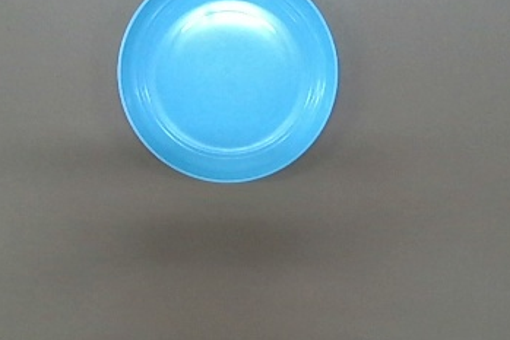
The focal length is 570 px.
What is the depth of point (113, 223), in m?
0.55
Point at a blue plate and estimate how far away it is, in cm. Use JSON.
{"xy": [228, 56], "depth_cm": 51.8}
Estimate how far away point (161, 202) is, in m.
0.55
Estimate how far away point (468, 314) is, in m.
0.57
